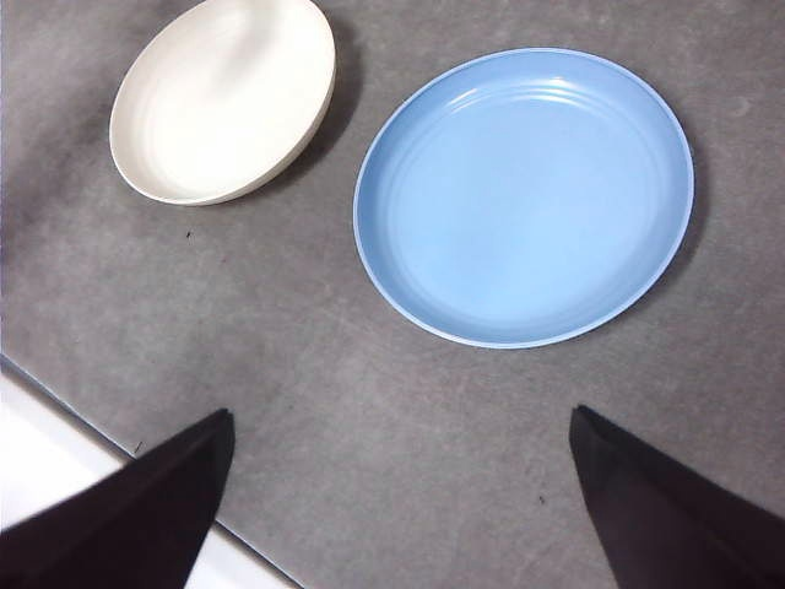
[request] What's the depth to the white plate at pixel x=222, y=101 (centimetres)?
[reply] 46 cm.
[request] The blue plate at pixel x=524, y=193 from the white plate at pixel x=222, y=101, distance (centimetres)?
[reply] 27 cm.
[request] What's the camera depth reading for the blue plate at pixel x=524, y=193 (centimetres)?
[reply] 35 cm.
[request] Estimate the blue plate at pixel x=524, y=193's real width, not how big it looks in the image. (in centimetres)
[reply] 20 cm.
